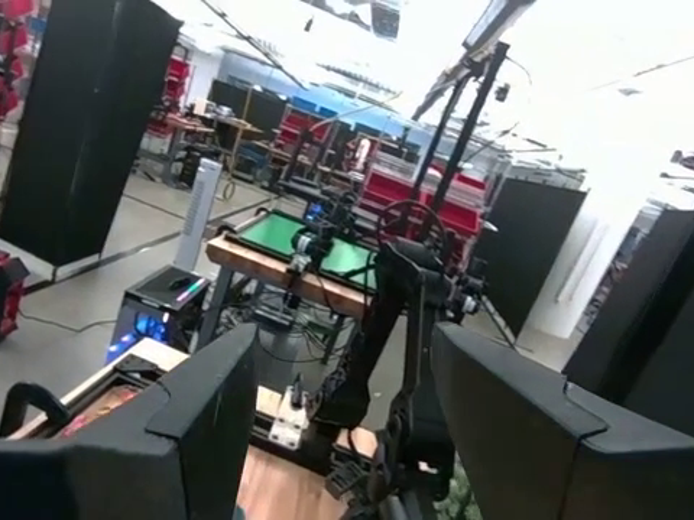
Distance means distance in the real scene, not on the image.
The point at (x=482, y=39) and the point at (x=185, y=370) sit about 3.5m from each other.
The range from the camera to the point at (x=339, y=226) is 1.9m.
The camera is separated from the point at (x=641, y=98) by 4.8m.
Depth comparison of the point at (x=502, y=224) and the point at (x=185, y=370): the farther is the point at (x=502, y=224).
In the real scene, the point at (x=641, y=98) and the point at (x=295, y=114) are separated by 3.5m, point to point.
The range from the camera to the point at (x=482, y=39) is 3.2m.
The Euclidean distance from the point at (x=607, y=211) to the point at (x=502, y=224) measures 1.0m.
